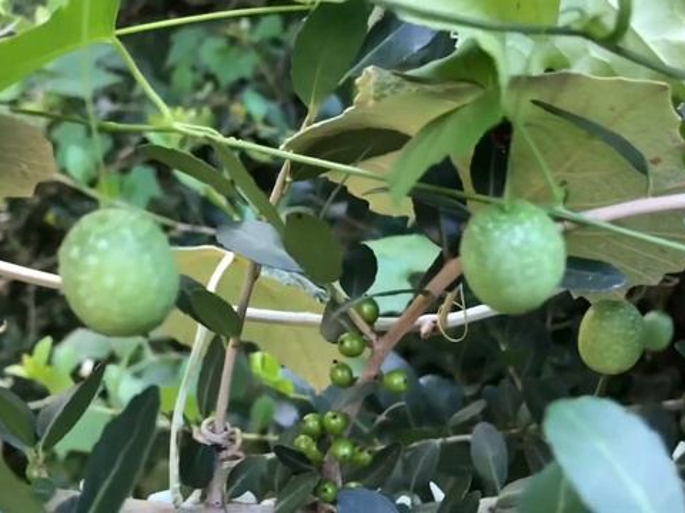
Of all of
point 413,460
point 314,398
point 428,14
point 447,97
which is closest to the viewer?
point 428,14

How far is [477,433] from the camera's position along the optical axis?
48 cm

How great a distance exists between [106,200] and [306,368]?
300 mm

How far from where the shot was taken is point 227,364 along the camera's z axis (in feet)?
1.40

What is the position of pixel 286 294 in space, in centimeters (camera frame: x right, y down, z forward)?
(-3, 2, 56)

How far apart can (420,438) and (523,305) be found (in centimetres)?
26

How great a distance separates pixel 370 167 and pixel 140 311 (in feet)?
0.48

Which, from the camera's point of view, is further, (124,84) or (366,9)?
(124,84)

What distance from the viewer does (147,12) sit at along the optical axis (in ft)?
5.25

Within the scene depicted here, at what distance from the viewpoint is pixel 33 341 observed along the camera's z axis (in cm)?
136

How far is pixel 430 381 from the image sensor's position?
0.62m

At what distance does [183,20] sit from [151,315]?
15 cm

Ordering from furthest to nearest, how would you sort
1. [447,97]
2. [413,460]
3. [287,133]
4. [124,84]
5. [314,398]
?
[124,84] → [287,133] → [314,398] → [413,460] → [447,97]

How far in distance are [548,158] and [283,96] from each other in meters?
1.13

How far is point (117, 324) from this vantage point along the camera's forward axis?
0.90 ft

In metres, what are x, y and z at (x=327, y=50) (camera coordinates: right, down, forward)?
(-0.01, -0.07, 0.39)

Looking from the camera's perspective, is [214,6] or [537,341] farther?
[214,6]

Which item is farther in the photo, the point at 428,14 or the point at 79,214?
the point at 79,214

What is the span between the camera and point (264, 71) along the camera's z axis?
1.46 metres

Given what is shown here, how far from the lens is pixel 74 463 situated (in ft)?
3.63

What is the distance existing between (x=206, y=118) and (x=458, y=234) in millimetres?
815

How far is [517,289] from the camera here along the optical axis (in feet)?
0.92

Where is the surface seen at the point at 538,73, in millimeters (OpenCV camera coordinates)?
(60, -56, 333)
